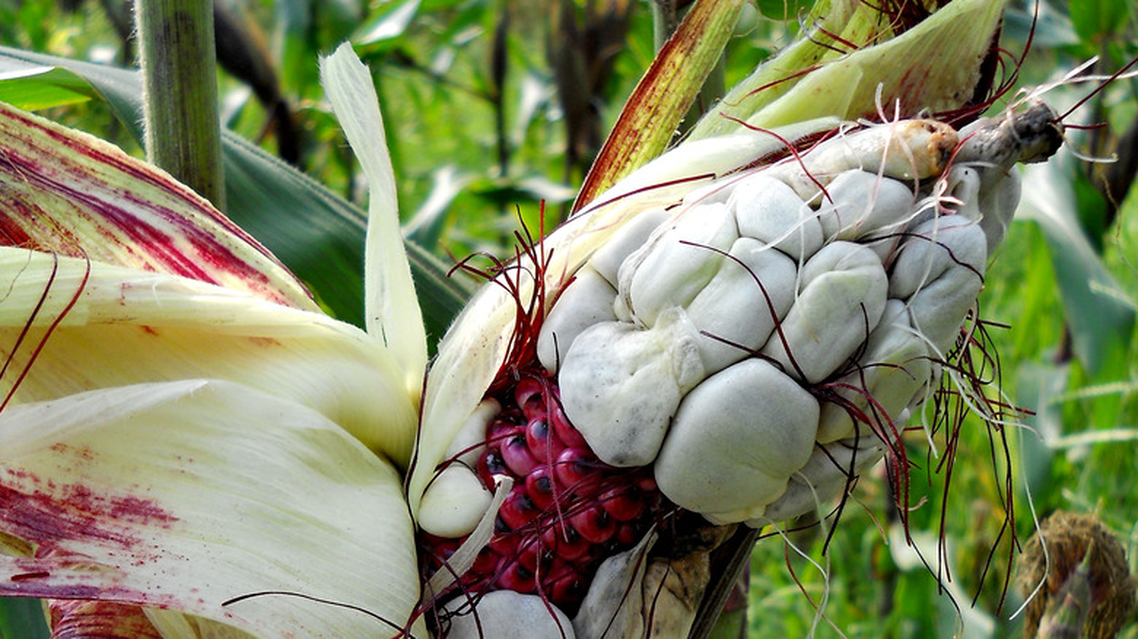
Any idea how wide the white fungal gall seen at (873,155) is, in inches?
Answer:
0.4 in
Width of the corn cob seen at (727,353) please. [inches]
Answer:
3.2 in
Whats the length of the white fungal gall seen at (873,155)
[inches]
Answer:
1.6 in
